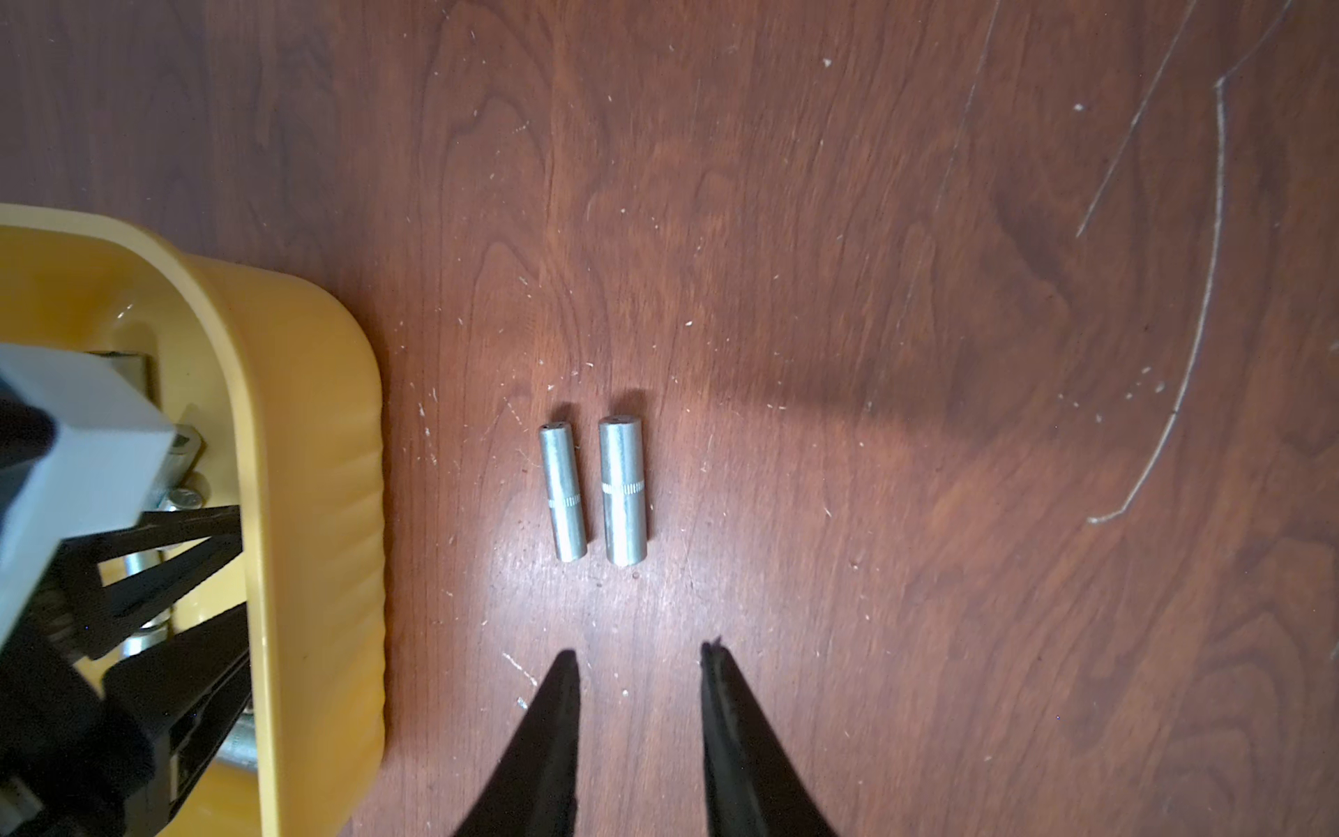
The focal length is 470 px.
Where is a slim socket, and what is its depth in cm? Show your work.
Location: (555, 434)
Edges: (553, 423), (573, 561)
Size in the image = √((573 − 553)² + (561 − 423)²) = 139 px
Real size ≈ 4.7 cm
Depth = focal length × real size / size in the image = 470 × 4.7 / 139 = 15.9 cm
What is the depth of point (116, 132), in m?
0.194
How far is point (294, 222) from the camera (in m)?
0.184
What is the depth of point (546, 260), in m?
0.165
